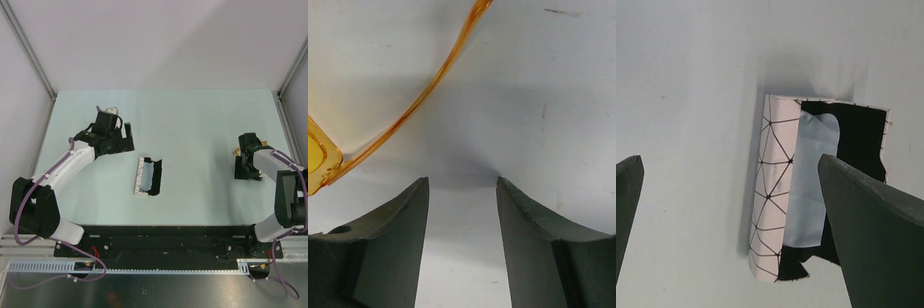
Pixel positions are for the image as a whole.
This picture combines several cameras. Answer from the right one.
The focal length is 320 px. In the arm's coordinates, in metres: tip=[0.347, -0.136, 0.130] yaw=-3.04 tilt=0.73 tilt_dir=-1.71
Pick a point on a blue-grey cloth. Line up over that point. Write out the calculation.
Blue-grey cloth: pixel (812, 180)
Where the gripper would land: (701, 115)
Error right in the picture ≈ 0.097 m
Error up in the picture ≈ -0.062 m
Picture right, in the arm's axes = (cos(yaw), sin(yaw)) = (cos(-3.04), sin(-3.04)) = (-0.995, -0.101)
Picture up, in the arm's axes = (-sin(yaw), cos(yaw)) = (0.101, -0.995)
Move = error right * picture right + error up * picture up = 0.097 * (-0.995, -0.101) + (-0.062) * (0.101, -0.995) = (-0.103, 0.052) m
Goal = tip + move = (0.347, -0.136) + (-0.103, 0.052) = (0.244, -0.084) m
Length of the move = sqrt((-0.103)^2 + 0.052^2) = 0.115 m
Lined up to begin with (within 0.02 m)? 0.115 >= 0.02, so no
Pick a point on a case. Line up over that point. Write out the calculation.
Case: pixel (775, 188)
Where the gripper would land: (701, 115)
Error right in the picture ≈ 0.057 m
Error up in the picture ≈ -0.060 m
Picture right, in the arm's axes = (cos(yaw), sin(yaw)) = (cos(-3.04), sin(-3.04)) = (-0.995, -0.101)
Picture up, in the arm's axes = (-sin(yaw), cos(yaw)) = (0.101, -0.995)
Move = error right * picture right + error up * picture up = 0.057 * (-0.995, -0.101) + (-0.060) * (0.101, -0.995) = (-0.063, 0.054) m
Goal = tip + move = (0.347, -0.136) + (-0.063, 0.054) = (0.284, -0.082) m
Length of the move = sqrt((-0.063)^2 + 0.054^2) = 0.083 m
Lined up to begin with (within 0.02 m)? 0.083 >= 0.02, so no
